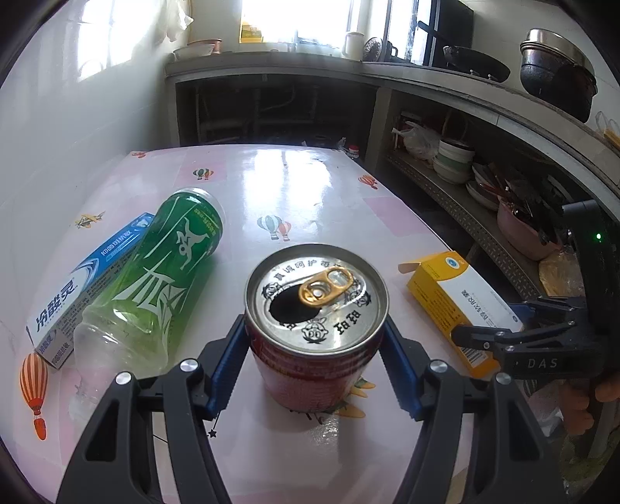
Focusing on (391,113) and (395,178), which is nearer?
(391,113)

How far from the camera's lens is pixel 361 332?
92 millimetres

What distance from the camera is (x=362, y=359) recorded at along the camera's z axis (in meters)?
0.093

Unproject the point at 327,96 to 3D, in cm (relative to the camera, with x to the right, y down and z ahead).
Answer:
(10.3, -97.0, 116.9)

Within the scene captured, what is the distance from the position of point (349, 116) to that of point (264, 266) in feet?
4.934

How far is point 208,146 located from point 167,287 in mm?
479

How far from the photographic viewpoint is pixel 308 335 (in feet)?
0.295

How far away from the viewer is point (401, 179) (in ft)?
3.686

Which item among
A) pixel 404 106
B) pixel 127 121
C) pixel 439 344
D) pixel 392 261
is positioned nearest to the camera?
pixel 439 344

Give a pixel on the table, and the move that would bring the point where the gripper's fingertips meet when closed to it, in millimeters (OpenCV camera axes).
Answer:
(295, 187), offset (-23, -147, 222)

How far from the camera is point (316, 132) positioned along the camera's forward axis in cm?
130.3

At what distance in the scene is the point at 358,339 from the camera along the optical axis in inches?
3.51

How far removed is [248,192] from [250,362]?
0.817 ft

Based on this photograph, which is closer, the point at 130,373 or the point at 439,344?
the point at 130,373

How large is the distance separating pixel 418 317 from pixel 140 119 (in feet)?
3.040

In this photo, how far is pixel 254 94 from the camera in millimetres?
1099

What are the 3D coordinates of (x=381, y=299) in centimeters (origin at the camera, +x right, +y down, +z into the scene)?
(3.2, 1.7, 10.3)

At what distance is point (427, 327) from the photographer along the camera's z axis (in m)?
0.189
